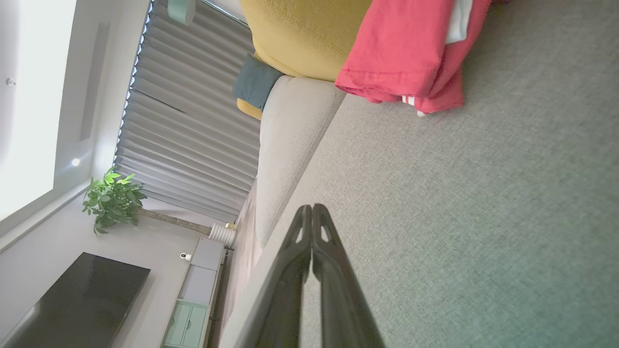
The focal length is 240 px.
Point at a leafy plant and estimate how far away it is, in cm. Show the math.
Pixel: (114, 197)
Edge pixels: (102, 179), (126, 223)
Apparent size = sqrt((126 - 102)^2 + (223 - 179)^2) = 50 px
Physical size ≈ 64.2 cm
Depth = focal length * physical size / apparent size = 240 * 64.2 / 50 = 308.2 cm
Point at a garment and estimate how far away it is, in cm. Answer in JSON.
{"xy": [402, 53], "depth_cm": 17.8}
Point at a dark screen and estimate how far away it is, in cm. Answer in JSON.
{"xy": [77, 299], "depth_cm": 205.7}
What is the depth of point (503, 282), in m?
0.114
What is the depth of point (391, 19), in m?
0.185
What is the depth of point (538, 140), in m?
0.117
